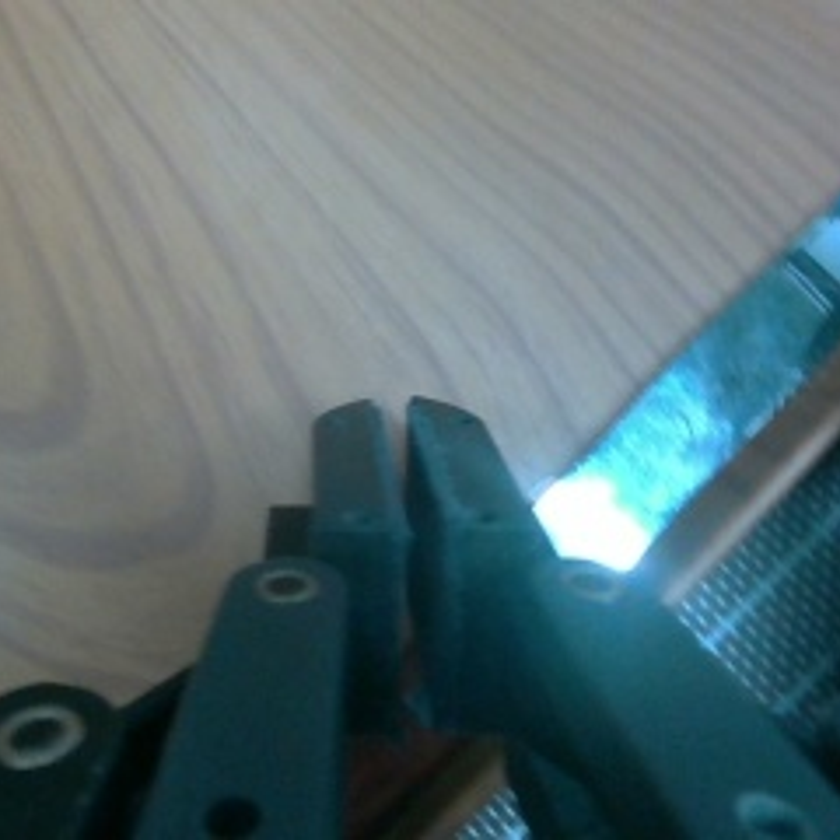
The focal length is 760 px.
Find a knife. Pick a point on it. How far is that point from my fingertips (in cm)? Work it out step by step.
Where the fingertips would meet: at (380, 477), depth ≈ 11.2 cm
Knife: at (747, 362), depth ≈ 11.1 cm
Forward = object depth − fingertip depth = 11.1 − 11.2 = -0.1 cm
Right of the fingertips ≈ 5.4 cm
Down from the fingertips ≈ -1.7 cm
Distance = √(forward² + right² + down²) = √((-0.1)² + 5.4² + (-1.7)²) = 5.7 cm
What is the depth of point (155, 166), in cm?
12.8
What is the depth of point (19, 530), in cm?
12.0
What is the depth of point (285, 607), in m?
0.067
